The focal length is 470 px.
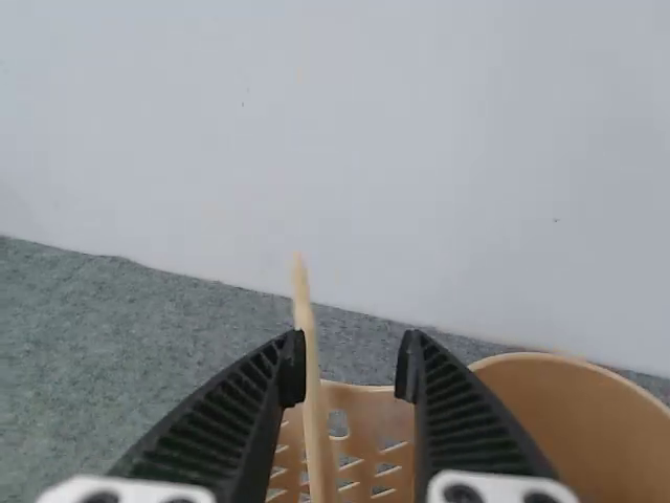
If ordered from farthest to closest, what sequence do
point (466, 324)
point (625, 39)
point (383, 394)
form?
point (466, 324) → point (625, 39) → point (383, 394)

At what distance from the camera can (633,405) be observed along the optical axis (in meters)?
0.146

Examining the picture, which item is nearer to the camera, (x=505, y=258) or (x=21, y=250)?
(x=505, y=258)

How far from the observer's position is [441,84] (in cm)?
34.8

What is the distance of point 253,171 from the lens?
412mm

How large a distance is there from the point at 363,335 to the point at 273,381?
325 millimetres

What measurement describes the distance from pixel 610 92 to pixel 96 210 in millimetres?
456

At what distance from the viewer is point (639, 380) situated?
412 millimetres

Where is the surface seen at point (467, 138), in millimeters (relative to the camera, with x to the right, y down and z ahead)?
(93, -86, 362)

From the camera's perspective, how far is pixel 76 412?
33.2cm

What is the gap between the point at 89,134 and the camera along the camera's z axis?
429 millimetres

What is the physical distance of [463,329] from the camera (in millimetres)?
443

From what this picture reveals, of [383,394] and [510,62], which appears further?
[510,62]

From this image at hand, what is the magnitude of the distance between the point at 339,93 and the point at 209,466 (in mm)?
327

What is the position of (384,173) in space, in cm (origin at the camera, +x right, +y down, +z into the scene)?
(3.2, -6.5, 38.8)

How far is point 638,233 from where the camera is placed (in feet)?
1.208

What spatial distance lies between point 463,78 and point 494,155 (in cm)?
6.3
